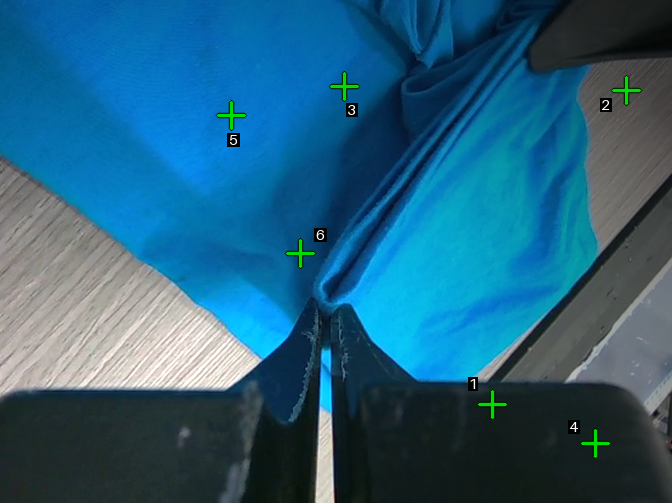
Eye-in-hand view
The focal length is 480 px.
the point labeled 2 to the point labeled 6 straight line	9.3 inches
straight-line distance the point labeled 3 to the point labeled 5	1.7 inches
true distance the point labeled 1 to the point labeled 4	0.3 inches
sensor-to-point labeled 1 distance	1.3 inches
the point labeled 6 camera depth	7.1 inches
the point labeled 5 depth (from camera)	5.8 inches
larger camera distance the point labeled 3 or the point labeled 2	the point labeled 2
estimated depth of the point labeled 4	1.3 inches
